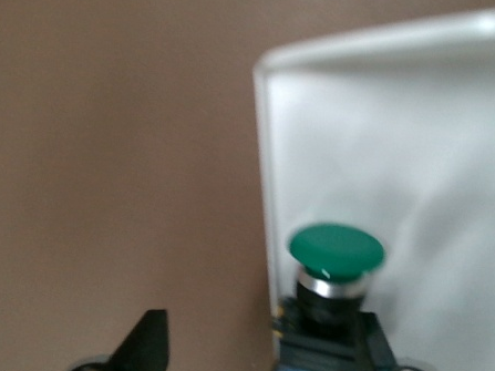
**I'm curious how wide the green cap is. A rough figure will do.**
4 centimeters

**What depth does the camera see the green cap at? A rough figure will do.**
17 centimeters

